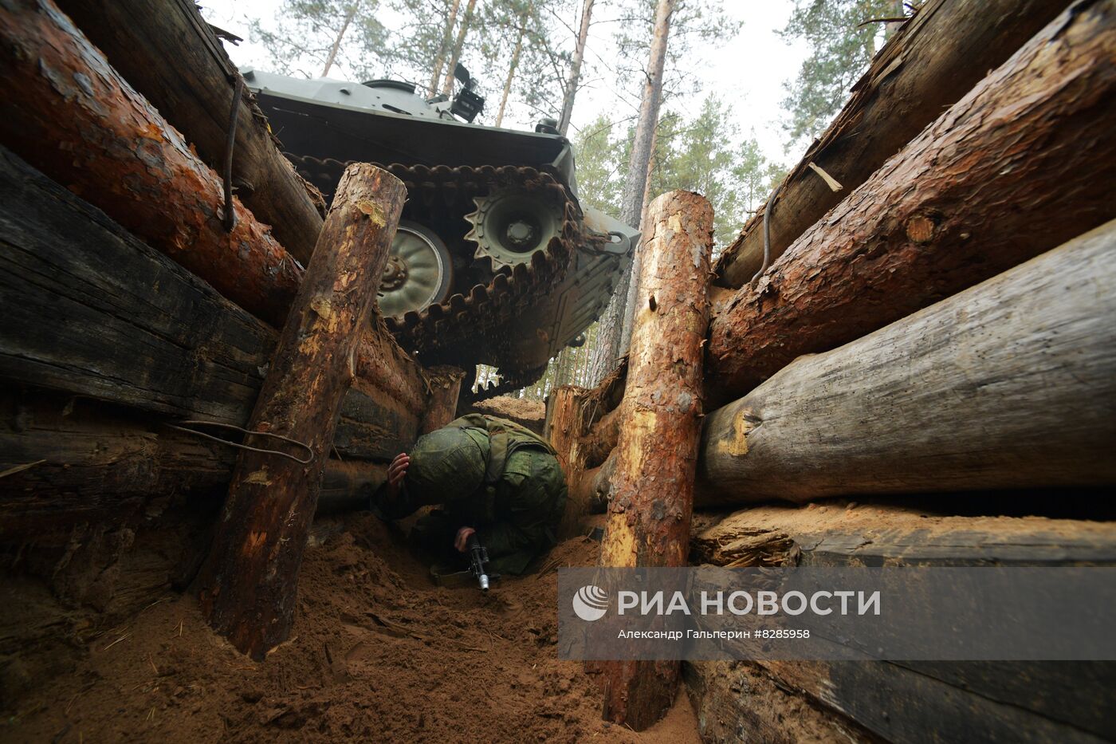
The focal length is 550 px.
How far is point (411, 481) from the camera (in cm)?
180.2
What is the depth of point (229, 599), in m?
1.079
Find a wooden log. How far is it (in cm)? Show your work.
Location: (658, 428)
Opposite edges: (632, 723), (681, 191)
Apparent span = √((681 − 632)² + (723 − 191)²) = 534 px
Actual span ≈ 130.1 cm
Distance = focal length × actual span / apparent span = 550 × 130.1 / 534 = 134.0 cm
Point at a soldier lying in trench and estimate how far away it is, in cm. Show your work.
Location: (479, 492)
Opposite edges: (387, 481), (563, 503)
Apparent span = √((563 − 387)² + (503 − 481)²) = 177 px
Actual span ≈ 62.3 cm
Distance = focal length × actual span / apparent span = 550 × 62.3 / 177 = 193.6 cm
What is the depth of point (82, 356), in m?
0.878
